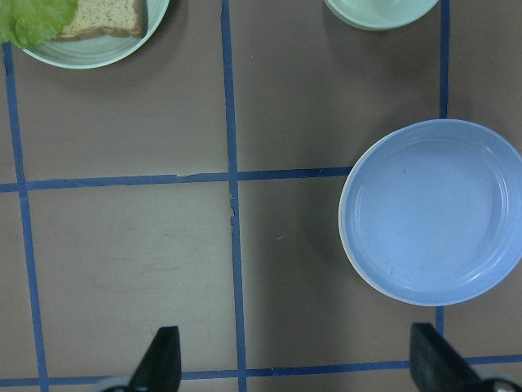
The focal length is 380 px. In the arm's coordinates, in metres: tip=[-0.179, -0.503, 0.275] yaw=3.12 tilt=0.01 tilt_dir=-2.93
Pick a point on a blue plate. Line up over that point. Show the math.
Blue plate: at (432, 212)
Going straight down, the gripper lands at: (271, 221)
Gap right in the picture ≈ 0.187 m
Gap up in the picture ≈ 0.009 m
Picture right, in the arm's axes = (cos(yaw), sin(yaw)) = (cos(3.12), sin(3.12)) = (-1.000, 0.022)
Picture up, in the arm's axes = (-sin(yaw), cos(yaw)) = (-0.022, -1.000)
Move = gap right × picture right + gap up × picture up = 0.187 × (-1.000, 0.022) + 0.009 × (-0.022, -1.000) = (-0.187, -0.005) m
New position = tip + move = (-0.179, -0.503) + (-0.187, -0.005) = (-0.366, -0.508) m
Distance to move = √((-0.187)² + (-0.005)²) = 0.187 m
Lined up to begin with (within 0.02 m)? 0.187 ≥ 0.02, so no
